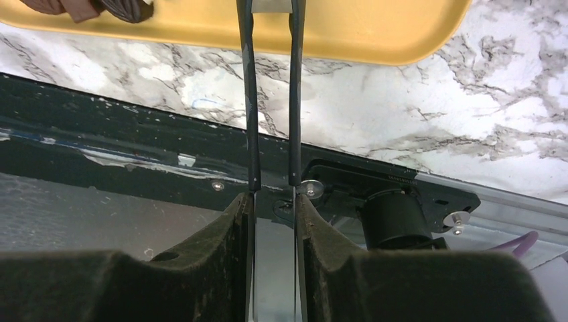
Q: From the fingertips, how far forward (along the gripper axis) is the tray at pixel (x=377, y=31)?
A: The tray at pixel (x=377, y=31) is 4.3 in ahead.
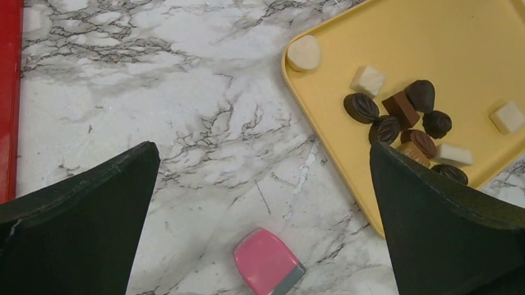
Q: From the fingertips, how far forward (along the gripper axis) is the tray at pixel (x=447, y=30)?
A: The tray at pixel (x=447, y=30) is 9.2 in ahead.
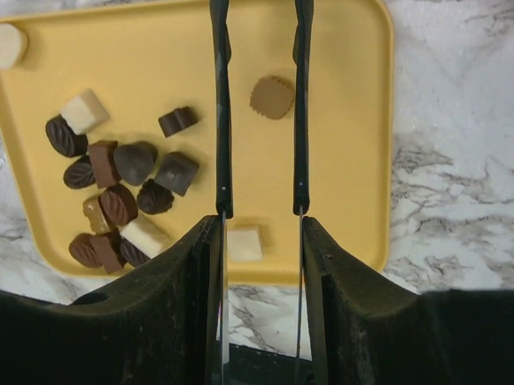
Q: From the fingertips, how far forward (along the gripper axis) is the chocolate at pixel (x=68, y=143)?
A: The chocolate at pixel (x=68, y=143) is 5.1 in ahead.
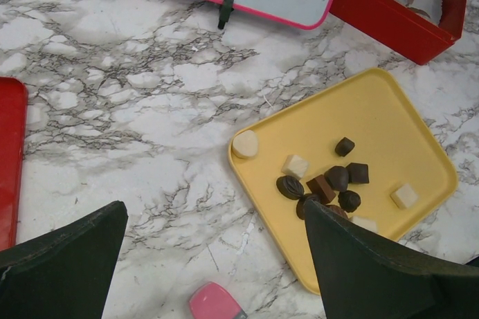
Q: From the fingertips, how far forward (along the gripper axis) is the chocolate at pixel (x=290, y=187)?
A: The chocolate at pixel (x=290, y=187) is 5.3 in ahead.
